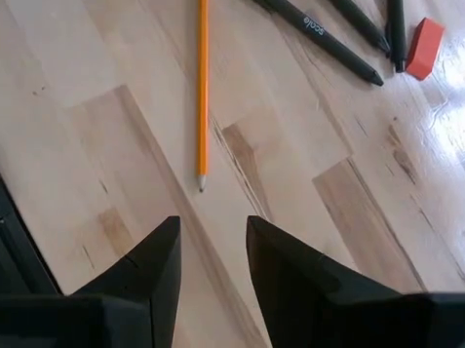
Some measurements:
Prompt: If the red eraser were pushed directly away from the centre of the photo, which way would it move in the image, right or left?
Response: Right

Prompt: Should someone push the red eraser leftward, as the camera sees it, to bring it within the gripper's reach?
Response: Yes

